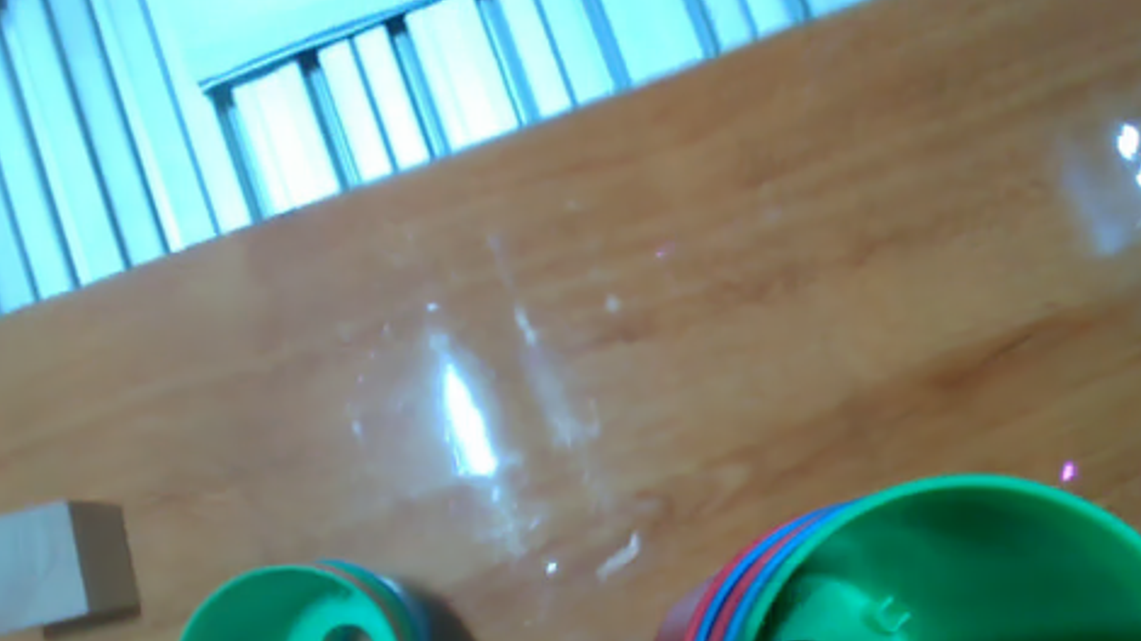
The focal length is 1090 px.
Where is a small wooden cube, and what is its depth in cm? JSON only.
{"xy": [49, 566], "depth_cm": 45.8}
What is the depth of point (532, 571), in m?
0.494
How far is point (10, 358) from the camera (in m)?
0.522
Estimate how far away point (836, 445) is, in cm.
48.9
